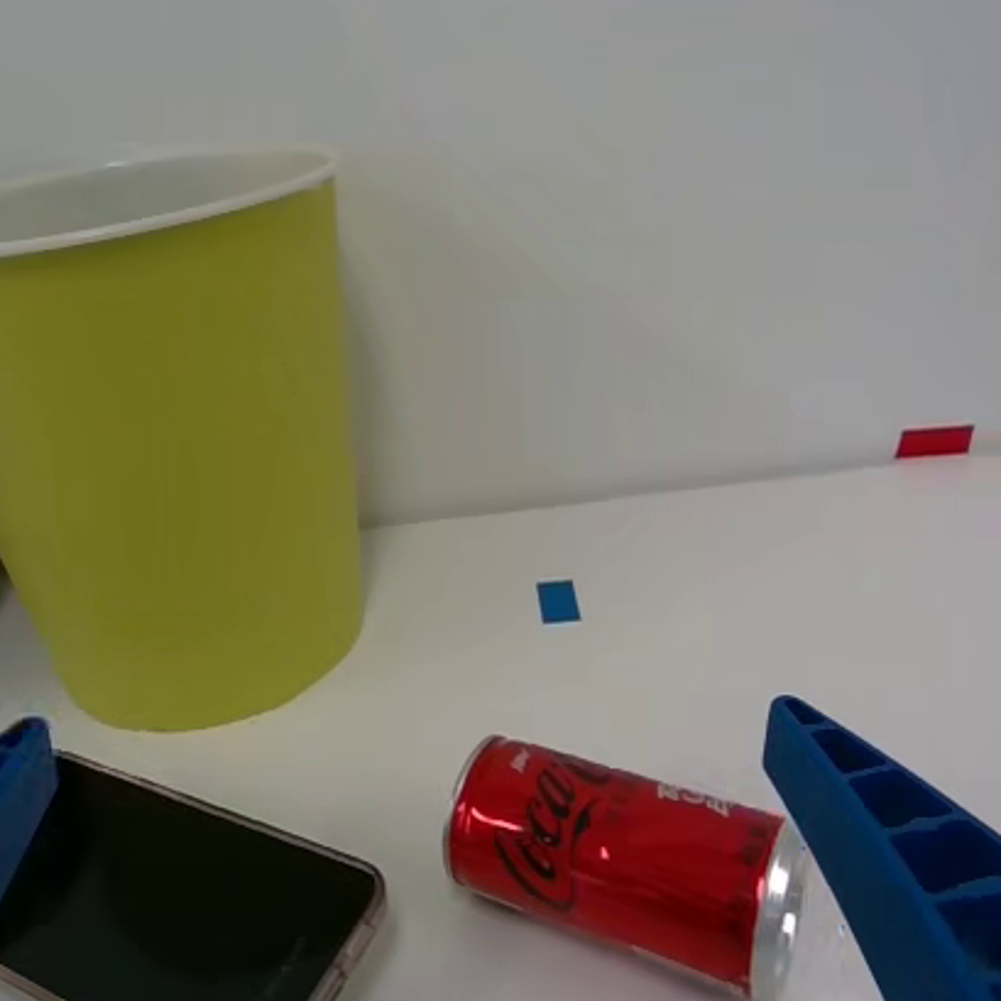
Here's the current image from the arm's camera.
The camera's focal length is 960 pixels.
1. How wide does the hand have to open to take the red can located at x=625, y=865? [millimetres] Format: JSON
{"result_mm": 51}
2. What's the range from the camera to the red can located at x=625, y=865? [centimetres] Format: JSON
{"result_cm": 28.7}
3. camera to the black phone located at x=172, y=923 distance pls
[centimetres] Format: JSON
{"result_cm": 29.5}
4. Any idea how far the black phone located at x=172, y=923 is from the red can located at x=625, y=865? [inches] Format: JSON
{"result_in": 5.5}
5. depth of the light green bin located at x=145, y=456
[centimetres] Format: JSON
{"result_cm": 37.4}
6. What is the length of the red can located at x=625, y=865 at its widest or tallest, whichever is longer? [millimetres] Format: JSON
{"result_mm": 107}
